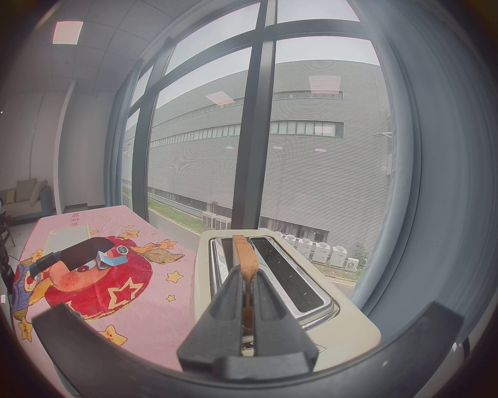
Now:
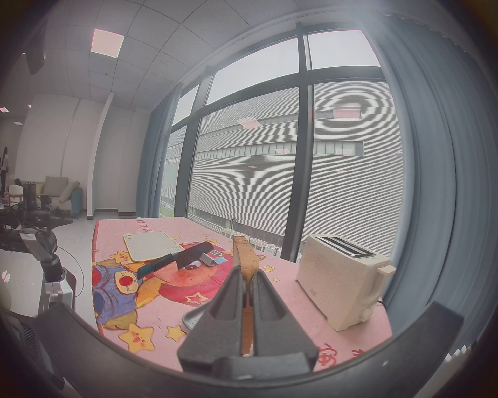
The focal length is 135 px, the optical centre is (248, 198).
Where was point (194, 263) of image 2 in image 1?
[88, 264]
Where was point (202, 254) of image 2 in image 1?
[97, 252]
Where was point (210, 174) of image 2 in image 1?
[163, 154]
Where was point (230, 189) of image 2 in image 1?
[181, 169]
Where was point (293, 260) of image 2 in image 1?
hidden
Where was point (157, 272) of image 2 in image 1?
[51, 273]
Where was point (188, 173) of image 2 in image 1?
[144, 156]
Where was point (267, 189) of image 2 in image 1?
[218, 165]
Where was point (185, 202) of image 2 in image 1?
[142, 188]
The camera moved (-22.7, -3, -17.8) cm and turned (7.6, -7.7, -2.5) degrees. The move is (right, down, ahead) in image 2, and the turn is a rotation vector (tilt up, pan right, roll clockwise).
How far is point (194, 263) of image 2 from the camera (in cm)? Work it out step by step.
In image 1: (88, 264)
Lens distortion: too large to triangulate
Estimated depth: about 40.6 cm
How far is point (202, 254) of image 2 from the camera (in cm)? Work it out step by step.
In image 1: (97, 252)
Lens distortion: too large to triangulate
Estimated depth: about 44.0 cm
